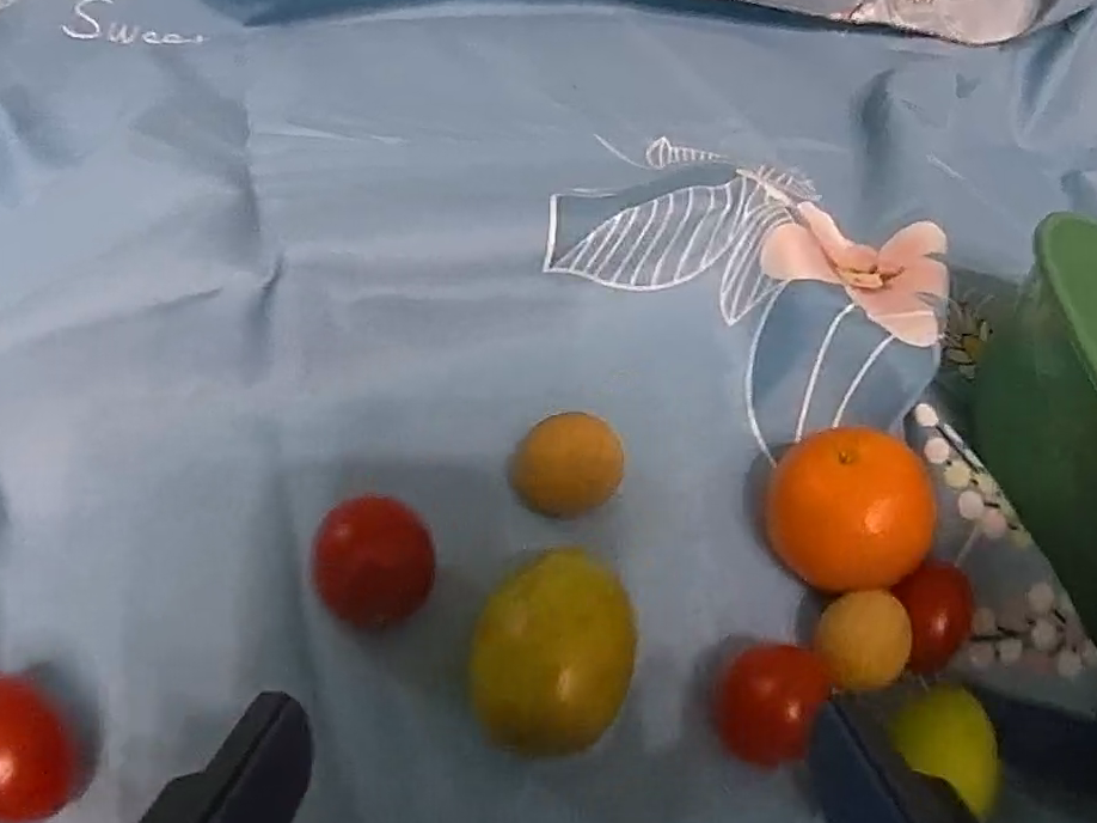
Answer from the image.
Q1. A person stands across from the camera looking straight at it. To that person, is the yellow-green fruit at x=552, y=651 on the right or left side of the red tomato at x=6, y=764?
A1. left

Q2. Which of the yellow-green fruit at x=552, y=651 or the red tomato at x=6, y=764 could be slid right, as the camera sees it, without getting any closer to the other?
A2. the yellow-green fruit

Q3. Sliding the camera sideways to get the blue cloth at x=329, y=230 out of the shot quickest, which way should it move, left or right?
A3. right

